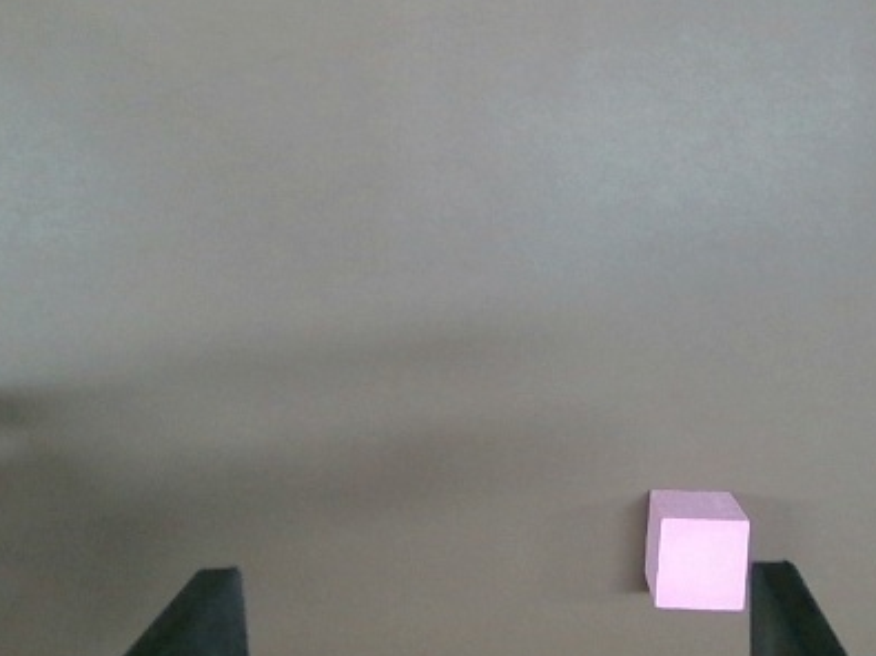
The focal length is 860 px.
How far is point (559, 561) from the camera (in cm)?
62.7
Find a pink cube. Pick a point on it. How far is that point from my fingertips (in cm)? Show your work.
Where the fingertips would meet: at (501, 575), depth ≈ 16.4 cm
Pink cube: at (697, 550), depth ≈ 56.8 cm
Forward = object depth - fingertip depth = 56.8 - 16.4 = 40.4 cm
Right of the fingertips ≈ 10.3 cm
Down from the fingertips ≈ 13.1 cm
Total distance = sqrt(forward^2 + right^2 + down^2) = sqrt(40.4^2 + 10.3^2 + 13.1^2) = 43.7 cm
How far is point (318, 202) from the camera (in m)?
0.609
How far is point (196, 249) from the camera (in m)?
0.610
